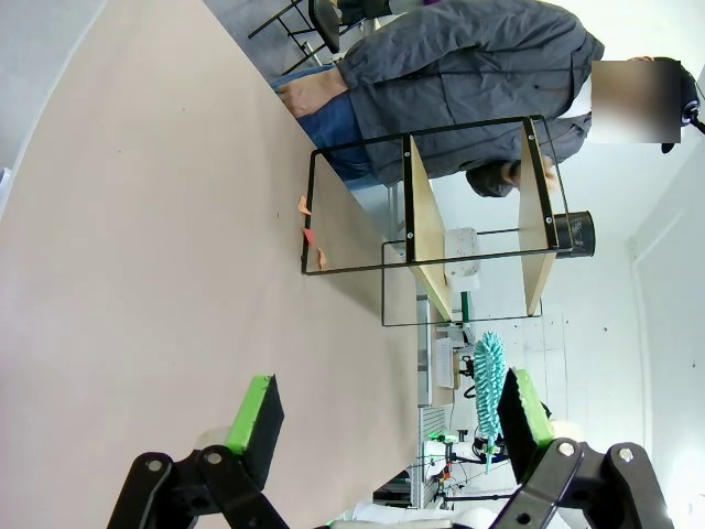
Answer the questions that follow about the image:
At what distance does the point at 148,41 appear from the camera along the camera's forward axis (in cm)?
28.6

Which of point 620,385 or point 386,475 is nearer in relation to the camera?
point 386,475

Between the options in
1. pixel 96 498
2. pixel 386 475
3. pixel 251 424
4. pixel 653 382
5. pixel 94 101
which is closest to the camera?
pixel 251 424

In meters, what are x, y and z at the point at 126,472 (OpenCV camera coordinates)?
(-0.167, 0.149, 0.235)

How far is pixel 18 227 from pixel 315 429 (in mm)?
467

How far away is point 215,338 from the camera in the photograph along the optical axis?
0.36 meters

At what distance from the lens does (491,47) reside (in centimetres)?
63.2

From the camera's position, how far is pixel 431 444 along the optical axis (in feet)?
6.78

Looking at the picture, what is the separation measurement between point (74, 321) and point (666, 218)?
11.513ft

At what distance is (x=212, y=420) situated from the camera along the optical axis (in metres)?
0.34

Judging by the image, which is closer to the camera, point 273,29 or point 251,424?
point 251,424

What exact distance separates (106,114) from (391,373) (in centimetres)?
83.5

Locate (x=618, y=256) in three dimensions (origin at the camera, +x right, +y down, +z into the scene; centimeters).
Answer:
(255.8, -13.6, 324.3)

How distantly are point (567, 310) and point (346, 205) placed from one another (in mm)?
3337

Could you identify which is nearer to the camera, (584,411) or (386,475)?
(386,475)

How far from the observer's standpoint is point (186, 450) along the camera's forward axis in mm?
300

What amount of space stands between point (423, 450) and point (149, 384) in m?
2.03

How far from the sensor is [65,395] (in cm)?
20.3

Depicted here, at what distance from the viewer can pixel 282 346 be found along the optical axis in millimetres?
481

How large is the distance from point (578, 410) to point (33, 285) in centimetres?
384.4

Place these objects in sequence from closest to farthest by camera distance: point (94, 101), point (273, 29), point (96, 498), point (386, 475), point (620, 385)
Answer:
point (96, 498) < point (94, 101) < point (386, 475) < point (273, 29) < point (620, 385)

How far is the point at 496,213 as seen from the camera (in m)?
3.07

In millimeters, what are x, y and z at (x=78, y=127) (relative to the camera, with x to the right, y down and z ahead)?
(-197, -103, 226)
